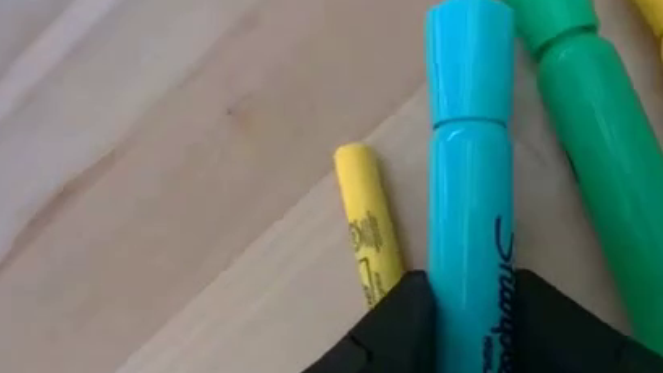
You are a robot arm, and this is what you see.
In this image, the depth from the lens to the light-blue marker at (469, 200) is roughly 0.087 meters.
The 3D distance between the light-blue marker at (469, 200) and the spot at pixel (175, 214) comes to 0.085 meters.
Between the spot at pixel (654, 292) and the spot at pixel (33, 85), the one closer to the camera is the spot at pixel (654, 292).
